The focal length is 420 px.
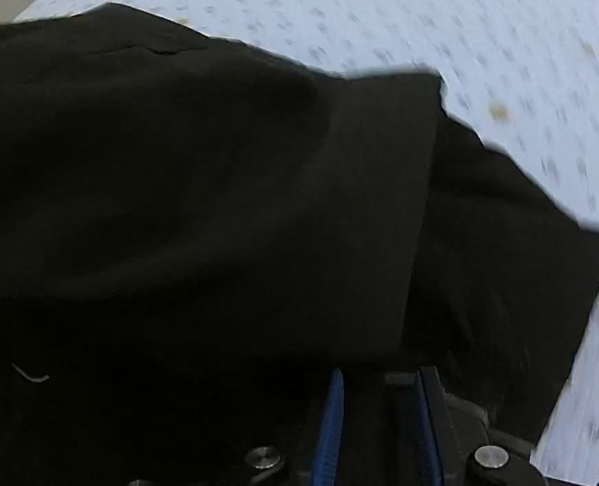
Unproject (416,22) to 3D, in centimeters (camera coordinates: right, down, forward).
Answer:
(9.9, -20.8, 34.4)

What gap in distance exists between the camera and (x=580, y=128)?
0.990 ft

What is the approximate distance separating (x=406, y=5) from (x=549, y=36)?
168mm

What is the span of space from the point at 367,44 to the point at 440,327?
9.94 inches

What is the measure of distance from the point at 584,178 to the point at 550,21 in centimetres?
24.8

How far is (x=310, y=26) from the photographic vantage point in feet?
1.116

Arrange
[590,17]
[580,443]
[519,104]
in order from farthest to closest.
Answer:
1. [590,17]
2. [519,104]
3. [580,443]

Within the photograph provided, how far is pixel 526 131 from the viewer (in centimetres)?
29.8

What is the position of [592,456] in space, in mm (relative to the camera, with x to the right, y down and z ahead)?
(167, 127, 180)

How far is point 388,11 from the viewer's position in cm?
35.3

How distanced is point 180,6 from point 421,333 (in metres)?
0.392

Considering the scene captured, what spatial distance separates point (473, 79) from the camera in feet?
1.037

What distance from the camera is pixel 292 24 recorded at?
0.342 metres

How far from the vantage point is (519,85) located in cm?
32.2

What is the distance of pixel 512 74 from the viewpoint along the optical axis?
0.328 m

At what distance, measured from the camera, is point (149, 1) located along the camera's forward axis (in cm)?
39.4

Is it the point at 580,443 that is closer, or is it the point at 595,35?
the point at 580,443

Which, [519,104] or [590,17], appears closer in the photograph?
[519,104]

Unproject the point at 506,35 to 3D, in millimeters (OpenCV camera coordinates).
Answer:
(200, -220, 357)

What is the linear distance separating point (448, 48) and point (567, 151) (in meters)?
0.137

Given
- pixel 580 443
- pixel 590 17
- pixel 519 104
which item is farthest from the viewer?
pixel 590 17

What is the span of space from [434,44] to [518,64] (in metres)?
0.088
